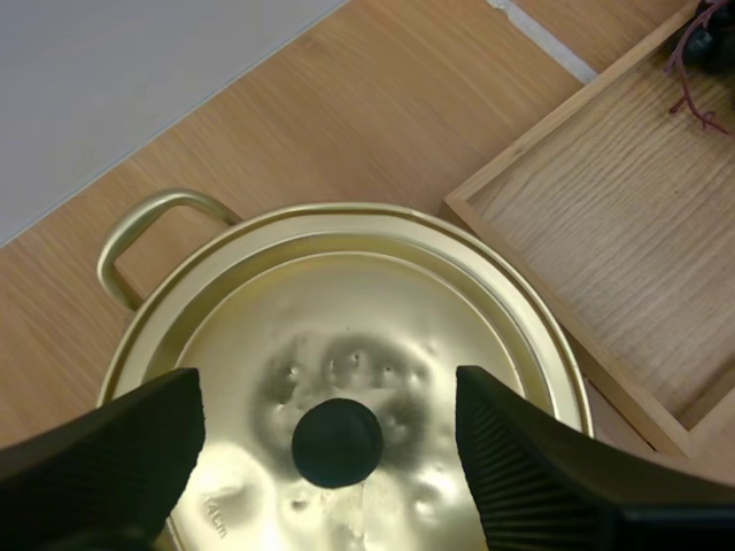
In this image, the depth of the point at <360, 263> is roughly 16.9 cm.
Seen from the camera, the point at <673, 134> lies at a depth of 24.5 cm.
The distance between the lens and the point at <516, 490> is 7.7 cm.
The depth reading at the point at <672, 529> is 4.8 cm.
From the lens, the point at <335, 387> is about 15.2 cm away.
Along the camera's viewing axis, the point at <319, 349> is 15.8 cm out.
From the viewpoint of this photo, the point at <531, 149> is 23.6 cm away.
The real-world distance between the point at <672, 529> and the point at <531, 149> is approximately 21.6 cm.
